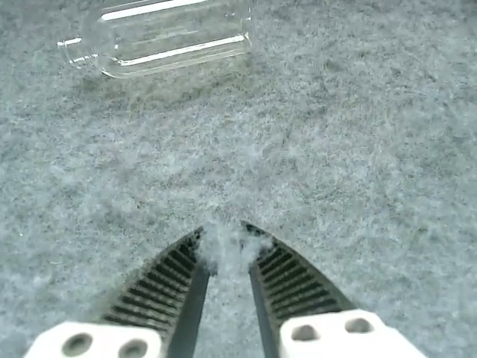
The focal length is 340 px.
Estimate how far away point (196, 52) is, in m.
0.22
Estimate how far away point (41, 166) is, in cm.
19.7
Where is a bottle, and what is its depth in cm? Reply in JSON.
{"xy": [130, 40], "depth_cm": 22.8}
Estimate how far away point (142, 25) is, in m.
0.23
